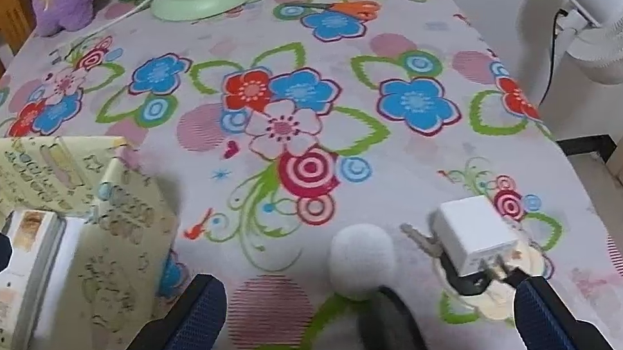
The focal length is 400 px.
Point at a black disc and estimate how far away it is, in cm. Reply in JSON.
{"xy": [395, 349], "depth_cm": 19.1}
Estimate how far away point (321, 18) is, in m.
0.47
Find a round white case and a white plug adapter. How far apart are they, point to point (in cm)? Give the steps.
Round white case: at (361, 259), depth: about 25.1 cm
White plug adapter: at (469, 241), depth: about 23.9 cm
Difference across the image: about 6.9 cm
Depth difference = 25.1 - 23.9 = 1.2 cm
Straight-line distance = sqrt(difference across the image^2 + depth difference^2) = sqrt(6.9^2 + 1.2^2) = 7.0 cm
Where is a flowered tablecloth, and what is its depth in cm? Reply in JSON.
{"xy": [308, 40], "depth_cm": 43.9}
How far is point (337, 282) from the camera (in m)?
0.25
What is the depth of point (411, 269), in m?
0.27
